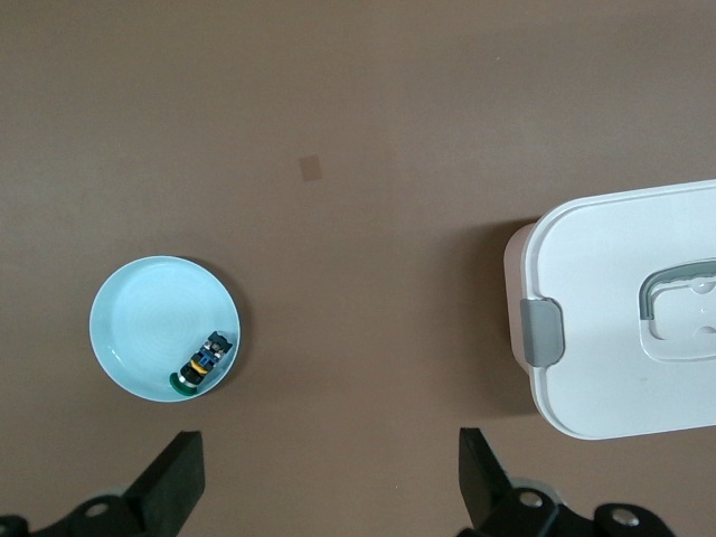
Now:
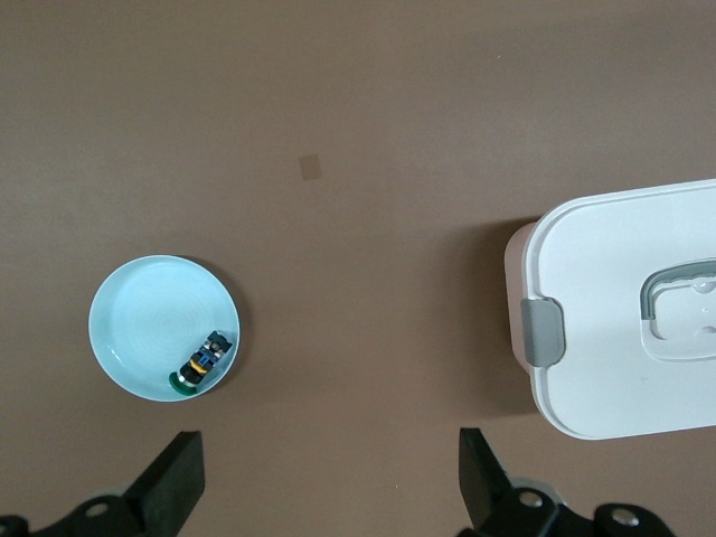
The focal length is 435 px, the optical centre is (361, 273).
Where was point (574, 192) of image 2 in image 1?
[573, 193]
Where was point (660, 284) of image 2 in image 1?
[659, 285]
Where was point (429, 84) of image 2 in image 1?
[428, 86]
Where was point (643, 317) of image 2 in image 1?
[642, 317]
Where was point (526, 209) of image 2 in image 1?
[525, 210]
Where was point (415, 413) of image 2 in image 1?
[415, 413]
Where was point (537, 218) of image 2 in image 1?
[536, 219]
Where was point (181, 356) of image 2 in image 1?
[182, 356]
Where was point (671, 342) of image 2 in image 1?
[670, 343]
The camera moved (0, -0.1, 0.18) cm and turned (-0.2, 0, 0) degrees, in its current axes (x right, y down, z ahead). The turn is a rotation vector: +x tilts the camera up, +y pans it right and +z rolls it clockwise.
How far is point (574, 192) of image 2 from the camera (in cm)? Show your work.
Same point in image 1: (573, 193)
Lens distortion: small
With the camera's turn undone = (573, 193) rotated by (0.2, 0, 0) degrees = (573, 191)
Parallax in x = 573 - 574 = -1 px, too small to triangulate
Estimated depth: about 54.2 cm
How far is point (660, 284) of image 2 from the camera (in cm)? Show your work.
Same point in image 1: (659, 285)
Lens distortion: small
With the camera's turn undone = (659, 285) rotated by (0.2, 0, 0) degrees = (659, 283)
Parallax in x = 659 - 660 = -1 px, too small to triangulate
Estimated depth: about 39.9 cm
